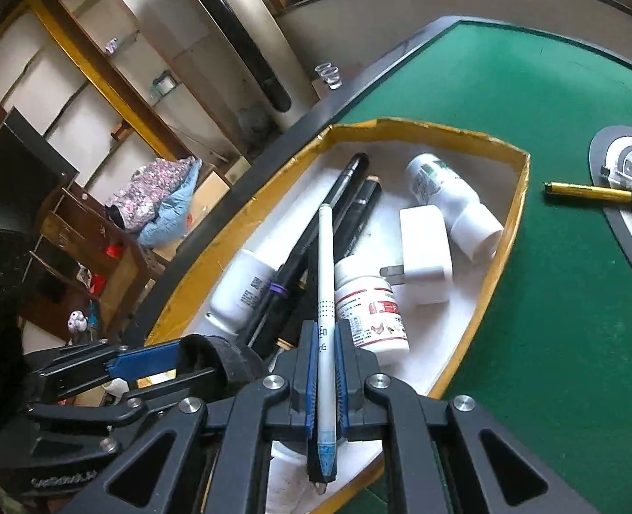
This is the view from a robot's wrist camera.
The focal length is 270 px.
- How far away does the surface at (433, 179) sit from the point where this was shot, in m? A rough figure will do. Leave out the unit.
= 0.15
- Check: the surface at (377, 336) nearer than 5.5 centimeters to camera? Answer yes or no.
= No.
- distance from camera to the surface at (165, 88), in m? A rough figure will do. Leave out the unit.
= 1.21
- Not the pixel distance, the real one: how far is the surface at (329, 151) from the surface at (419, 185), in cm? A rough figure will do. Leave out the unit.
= 11
